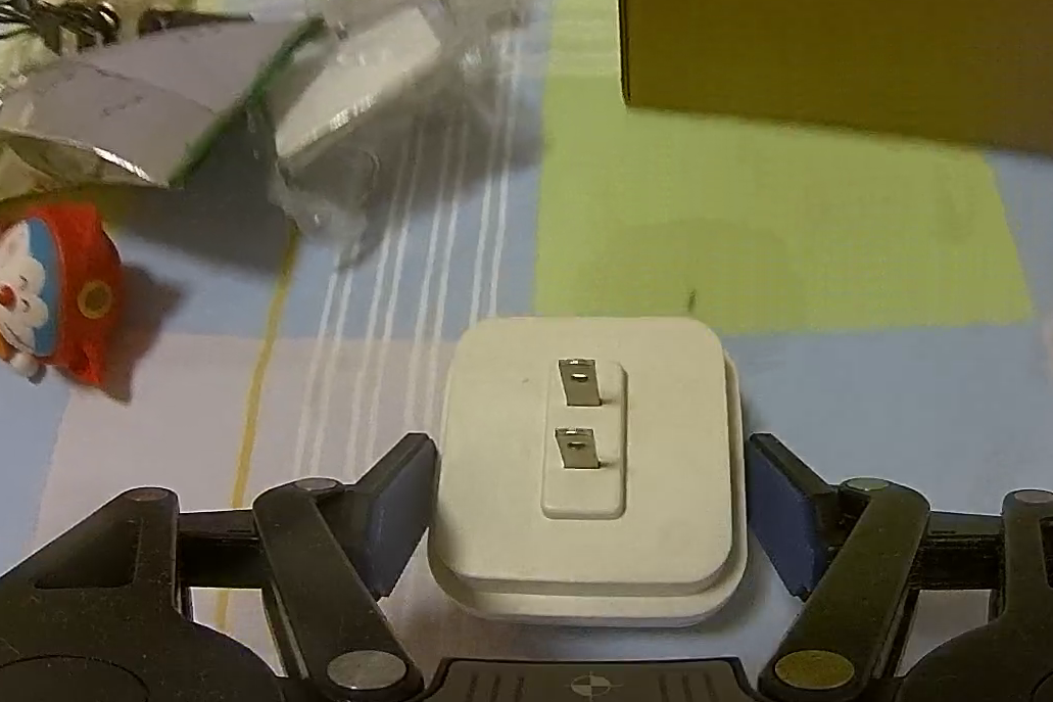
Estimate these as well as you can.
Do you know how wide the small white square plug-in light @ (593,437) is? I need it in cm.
5.0 cm
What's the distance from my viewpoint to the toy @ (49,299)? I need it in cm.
15.8 cm
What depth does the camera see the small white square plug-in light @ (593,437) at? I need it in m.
0.118 m
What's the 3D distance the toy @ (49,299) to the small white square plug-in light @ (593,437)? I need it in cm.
14.4 cm
